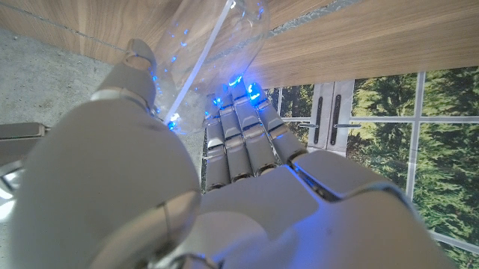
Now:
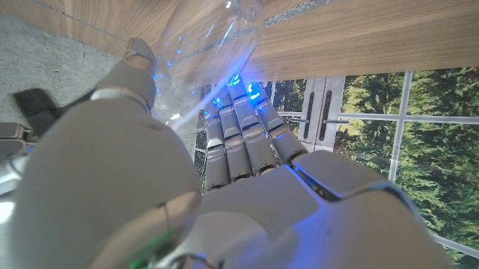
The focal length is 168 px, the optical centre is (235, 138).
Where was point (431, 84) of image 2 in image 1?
[446, 84]
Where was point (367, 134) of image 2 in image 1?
[380, 137]
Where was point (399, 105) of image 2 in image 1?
[413, 107]
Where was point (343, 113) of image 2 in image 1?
[354, 116]
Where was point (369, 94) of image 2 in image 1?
[380, 96]
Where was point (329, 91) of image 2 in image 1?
[338, 95]
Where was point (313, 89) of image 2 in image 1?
[322, 93]
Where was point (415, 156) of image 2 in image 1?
[435, 158]
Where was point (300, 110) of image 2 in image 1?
[309, 115]
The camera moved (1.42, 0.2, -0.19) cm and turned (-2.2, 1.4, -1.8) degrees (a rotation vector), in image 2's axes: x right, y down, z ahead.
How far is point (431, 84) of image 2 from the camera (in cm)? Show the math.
Match in image 1: (446, 84)
Lens distortion: small
With the camera's turn undone = (446, 84) rotated by (2.2, -1.4, 1.8) degrees = (440, 85)
Shift in x = 440 − 431 = 9 px, too small to triangulate
Depth ≈ 31.8 cm
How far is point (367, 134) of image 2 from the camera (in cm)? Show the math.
Match in image 1: (380, 137)
Lens distortion: small
With the camera's turn undone = (380, 137) rotated by (2.2, -1.4, 1.8) degrees = (373, 135)
Shift in x = 373 − 367 = 6 px, too small to triangulate
Depth ≈ 37.9 cm
